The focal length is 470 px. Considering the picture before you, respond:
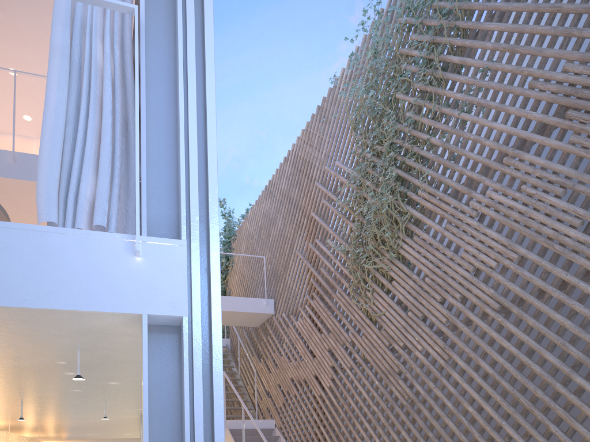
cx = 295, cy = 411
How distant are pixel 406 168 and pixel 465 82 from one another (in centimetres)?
62

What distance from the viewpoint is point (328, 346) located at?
4.00 m

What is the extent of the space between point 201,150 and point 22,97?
3.57 metres

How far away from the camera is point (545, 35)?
2.22 metres

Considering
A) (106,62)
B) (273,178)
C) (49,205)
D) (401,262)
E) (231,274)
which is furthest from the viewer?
(231,274)

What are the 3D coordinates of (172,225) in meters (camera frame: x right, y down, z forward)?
(-0.27, -0.42, 1.06)

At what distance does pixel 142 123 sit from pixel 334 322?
2.97 metres

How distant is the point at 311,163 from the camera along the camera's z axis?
4463 mm

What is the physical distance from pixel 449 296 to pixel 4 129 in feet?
12.6

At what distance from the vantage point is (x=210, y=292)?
101 centimetres

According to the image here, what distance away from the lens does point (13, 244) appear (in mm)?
890

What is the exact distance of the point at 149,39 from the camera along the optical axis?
1095 mm

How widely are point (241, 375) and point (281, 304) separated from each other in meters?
1.32

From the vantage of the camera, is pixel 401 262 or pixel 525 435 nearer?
pixel 525 435

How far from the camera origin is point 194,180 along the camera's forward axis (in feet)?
3.33

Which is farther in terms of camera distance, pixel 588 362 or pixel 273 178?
pixel 273 178

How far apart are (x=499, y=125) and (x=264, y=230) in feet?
11.6

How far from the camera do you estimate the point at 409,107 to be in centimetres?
308

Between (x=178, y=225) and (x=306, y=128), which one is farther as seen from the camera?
(x=306, y=128)

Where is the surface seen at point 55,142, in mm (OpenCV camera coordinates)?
(-517, -582, 1025)

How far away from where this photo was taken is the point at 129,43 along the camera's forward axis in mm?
1137

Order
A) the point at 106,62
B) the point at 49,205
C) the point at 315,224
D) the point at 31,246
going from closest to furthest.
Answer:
the point at 31,246 → the point at 49,205 → the point at 106,62 → the point at 315,224

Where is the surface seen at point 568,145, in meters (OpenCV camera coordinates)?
(1.17, -1.14, 2.04)
